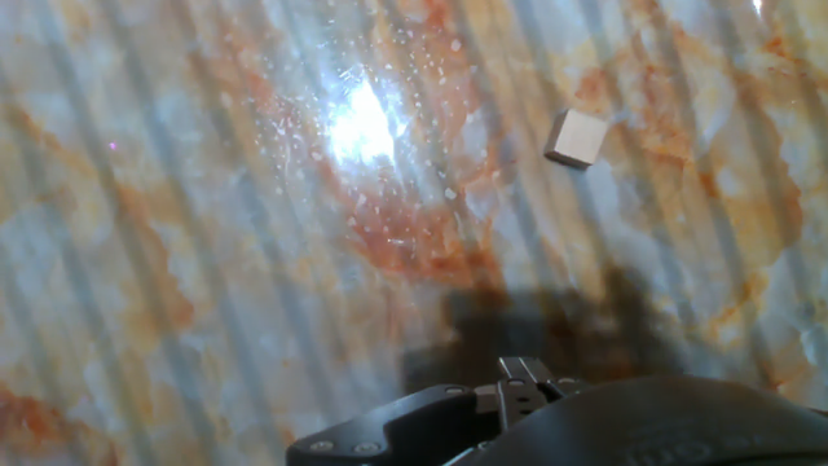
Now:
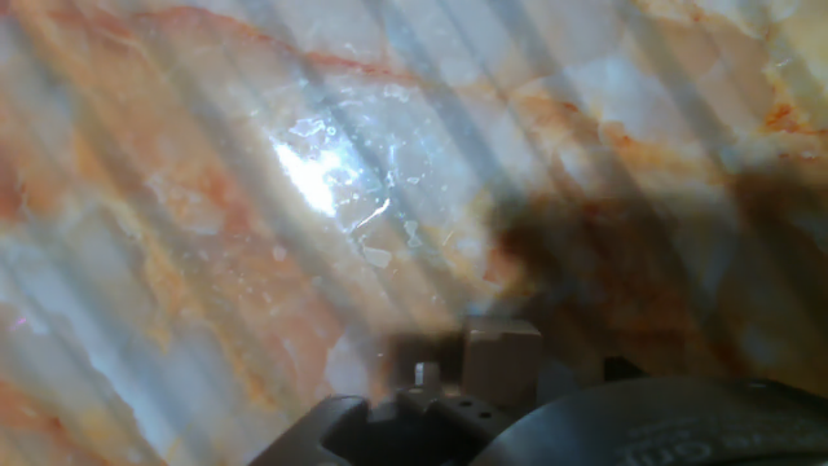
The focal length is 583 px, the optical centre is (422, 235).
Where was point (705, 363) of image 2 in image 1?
[693, 183]
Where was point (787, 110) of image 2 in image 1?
[779, 42]
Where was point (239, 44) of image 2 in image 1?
out of view
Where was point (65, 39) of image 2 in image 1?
out of view
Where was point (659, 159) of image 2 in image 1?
[697, 50]
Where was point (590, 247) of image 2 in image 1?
[643, 92]
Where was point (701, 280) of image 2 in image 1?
[704, 131]
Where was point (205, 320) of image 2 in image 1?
[399, 73]
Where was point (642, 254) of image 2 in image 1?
[673, 105]
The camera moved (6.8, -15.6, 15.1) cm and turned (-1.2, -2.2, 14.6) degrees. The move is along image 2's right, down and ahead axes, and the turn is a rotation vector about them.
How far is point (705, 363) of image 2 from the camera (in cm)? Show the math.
In image 1: (693, 183)
Lens distortion: small
With the camera's turn undone = (693, 183) rotated by (1.2, 2.2, -14.6) degrees = (697, 99)
Disparity in y = 99 − 363 = -264 px
Pixels from centre = 99 − 235 = -136 px
Depth = (focal length × move down − pixels from centre × move ahead) / disparity = (583 × (-15.6) − (-136) × 15.1) / (-264) = (-9094.8 − (-2053.6)) / (-264) = -7041.2 / (-264) = 26.7 cm
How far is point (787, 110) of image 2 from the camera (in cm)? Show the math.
In image 1: (779, 42)
Lens distortion: small
With the camera's turn undone = (779, 42) rotated by (1.2, 2.2, -14.6) degrees = (749, -66)
Disparity in y = -66 − 110 = -176 px
Pixels from centre = -66 − 235 = -301 px
Depth = (focal length × move down − pixels from centre × move ahead) / disparity = (583 × (-15.6) − (-301) × 15.1) / (-176) = (-9094.8 − (-4545.1)) / (-176) = -4549.7 / (-176) = 25.9 cm
